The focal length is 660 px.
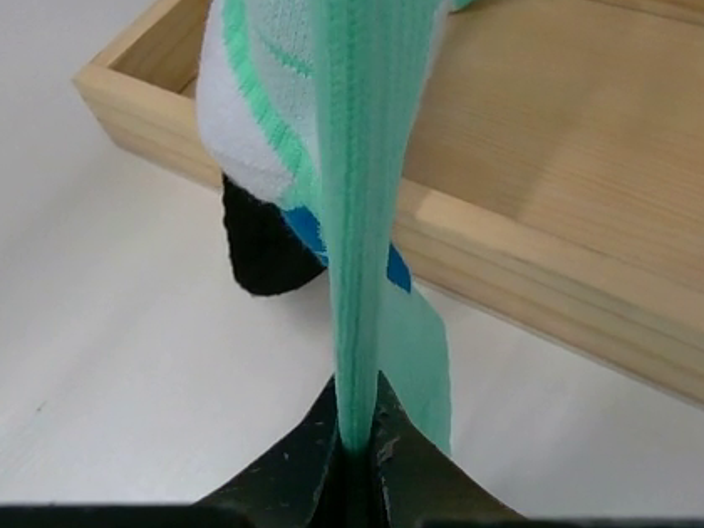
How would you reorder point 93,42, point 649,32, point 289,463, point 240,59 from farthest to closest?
point 93,42 → point 649,32 → point 240,59 → point 289,463

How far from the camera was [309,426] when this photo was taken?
0.109 meters

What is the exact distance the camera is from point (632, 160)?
0.326m

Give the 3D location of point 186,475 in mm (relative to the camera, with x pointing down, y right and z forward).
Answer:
(90, -70, 277)

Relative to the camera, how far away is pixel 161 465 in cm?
28.1

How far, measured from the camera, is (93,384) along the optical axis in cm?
31.2

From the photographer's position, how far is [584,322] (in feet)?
0.846

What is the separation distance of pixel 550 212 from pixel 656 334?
0.318 ft

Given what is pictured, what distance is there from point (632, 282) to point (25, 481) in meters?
0.267

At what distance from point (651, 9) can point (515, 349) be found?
235 millimetres

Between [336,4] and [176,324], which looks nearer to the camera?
[336,4]

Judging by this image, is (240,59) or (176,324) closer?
(240,59)

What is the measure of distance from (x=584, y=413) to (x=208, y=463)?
0.158 m

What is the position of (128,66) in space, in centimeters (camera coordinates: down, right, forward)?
(-11.1, -12.5, 37.8)

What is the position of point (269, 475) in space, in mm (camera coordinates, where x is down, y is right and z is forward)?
(29, -11, 88)

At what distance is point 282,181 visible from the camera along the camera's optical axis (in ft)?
0.420

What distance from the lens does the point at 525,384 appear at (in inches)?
10.72

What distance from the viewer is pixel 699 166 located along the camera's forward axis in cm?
31.6

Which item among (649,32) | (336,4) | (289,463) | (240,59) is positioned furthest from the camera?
(649,32)

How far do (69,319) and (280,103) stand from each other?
10.20 inches

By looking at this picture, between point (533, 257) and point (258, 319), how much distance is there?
13.6 centimetres

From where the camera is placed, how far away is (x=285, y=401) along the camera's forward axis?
28.9cm

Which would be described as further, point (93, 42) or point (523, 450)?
point (93, 42)
